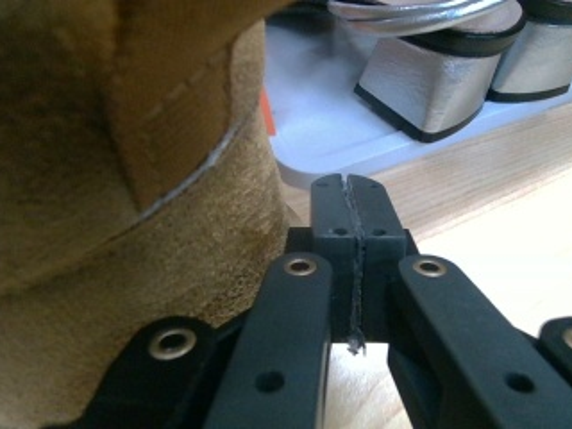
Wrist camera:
**Question:** What distance separates point (555, 224) from the camera in centimetres? No need to be exact.
**Answer:** 17 centimetres

**Question:** Tell me how far into the scene point (469, 236) sits, measured from the camera. Report lengths in centimetres. No need to be exact.
**Answer:** 16 centimetres

**Question:** What is the distance between the camera and point (506, 313) in centimetres? No need to be exact.
**Answer:** 15 centimetres

